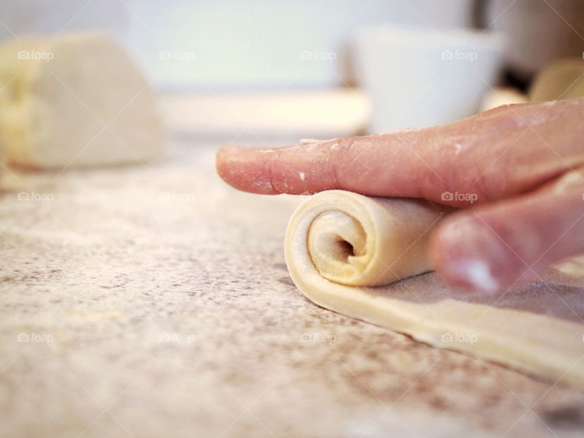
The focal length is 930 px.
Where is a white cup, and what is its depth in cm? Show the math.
Position in the image: (425, 73)
Edges: (359, 80), (500, 65)
Apparent span = √((500 − 359)² + (80 − 65)²) = 142 px
Physical span ≈ 8.2 cm
Depth = focal length × physical span / apparent span = 930 × 8.2 / 142 = 53.7 cm
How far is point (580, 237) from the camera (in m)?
0.21
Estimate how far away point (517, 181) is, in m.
0.22
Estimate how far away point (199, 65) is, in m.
0.64
